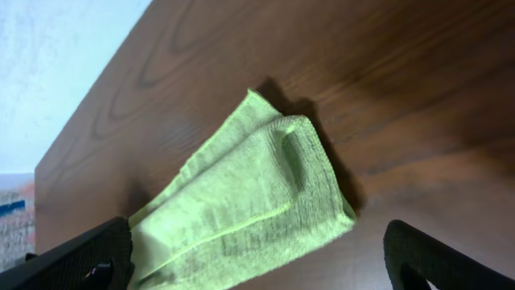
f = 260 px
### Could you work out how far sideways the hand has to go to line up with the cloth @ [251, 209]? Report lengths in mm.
left 4

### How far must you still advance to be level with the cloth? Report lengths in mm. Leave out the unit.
97

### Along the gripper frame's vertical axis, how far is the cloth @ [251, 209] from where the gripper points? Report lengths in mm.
down 64

